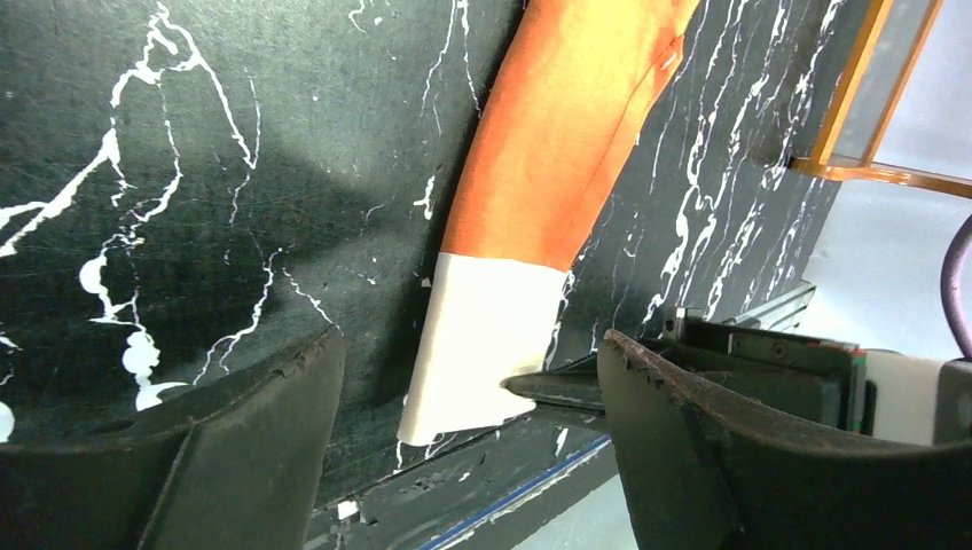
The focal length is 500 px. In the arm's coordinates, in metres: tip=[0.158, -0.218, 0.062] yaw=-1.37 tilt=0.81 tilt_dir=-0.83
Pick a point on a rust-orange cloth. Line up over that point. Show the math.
Rust-orange cloth: at (592, 60)
Where the gripper would land: (380, 279)
Offset right in the picture ~ 0.090 m
Offset up in the picture ~ 0.071 m
Picture right, in the arm's axes = (cos(yaw), sin(yaw)) = (cos(-1.37), sin(-1.37)) = (0.199, -0.980)
Picture up, in the arm's axes = (-sin(yaw), cos(yaw)) = (0.980, 0.199)
Move = offset right * picture right + offset up * picture up = 0.090 * (0.199, -0.980) + 0.071 * (0.980, 0.199) = (0.087, -0.074) m
New position = tip + move = (0.158, -0.218) + (0.087, -0.074) = (0.245, -0.292) m
Length of the move = sqrt(0.087**2 + (-0.074)**2) = 0.114 m
Lined up before the move (within 0.02 m)? 0.114 >= 0.02, so no
